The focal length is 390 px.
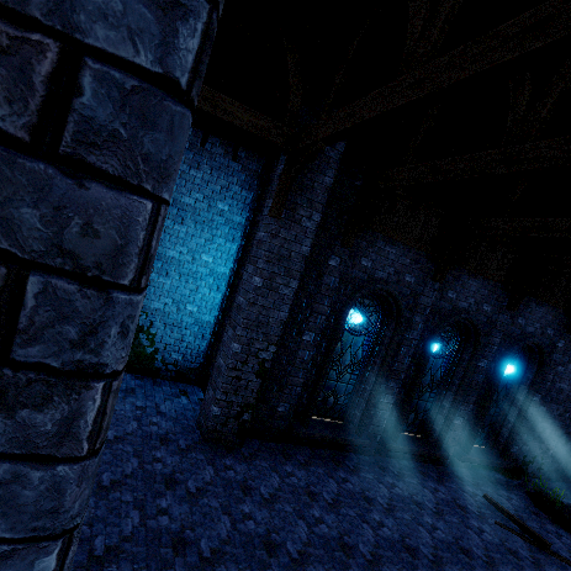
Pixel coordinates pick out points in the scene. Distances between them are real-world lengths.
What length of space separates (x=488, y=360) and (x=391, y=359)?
3.54 m

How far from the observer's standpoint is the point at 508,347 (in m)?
12.3

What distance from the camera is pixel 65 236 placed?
775 mm

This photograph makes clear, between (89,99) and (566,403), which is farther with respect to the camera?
(566,403)

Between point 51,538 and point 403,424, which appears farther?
point 403,424

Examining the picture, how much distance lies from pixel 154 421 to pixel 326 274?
5.37 m

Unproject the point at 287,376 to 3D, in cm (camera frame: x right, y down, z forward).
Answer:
(6, 235, 979)

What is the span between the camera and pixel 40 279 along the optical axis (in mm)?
768

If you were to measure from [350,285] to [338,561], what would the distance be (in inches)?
237

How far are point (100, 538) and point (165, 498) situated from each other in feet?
4.50

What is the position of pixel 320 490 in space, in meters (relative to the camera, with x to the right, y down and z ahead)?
(0.76, 4.53, 8.31)

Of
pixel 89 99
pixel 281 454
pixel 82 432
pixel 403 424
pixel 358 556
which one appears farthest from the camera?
pixel 403 424

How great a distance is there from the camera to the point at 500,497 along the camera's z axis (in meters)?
11.2

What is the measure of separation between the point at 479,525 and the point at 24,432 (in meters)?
11.2

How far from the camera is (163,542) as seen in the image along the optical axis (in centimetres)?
542

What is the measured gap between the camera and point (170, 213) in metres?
11.1

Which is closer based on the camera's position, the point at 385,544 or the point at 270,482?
the point at 385,544

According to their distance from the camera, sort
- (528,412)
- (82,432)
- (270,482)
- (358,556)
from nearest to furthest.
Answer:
1. (82,432)
2. (358,556)
3. (270,482)
4. (528,412)

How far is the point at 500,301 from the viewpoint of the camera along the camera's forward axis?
470 inches

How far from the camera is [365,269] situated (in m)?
10.1

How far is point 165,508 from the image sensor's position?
20.1 ft

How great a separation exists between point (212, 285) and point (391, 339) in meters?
5.38

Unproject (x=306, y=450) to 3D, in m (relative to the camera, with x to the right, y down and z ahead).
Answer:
(0.55, 4.40, 10.06)
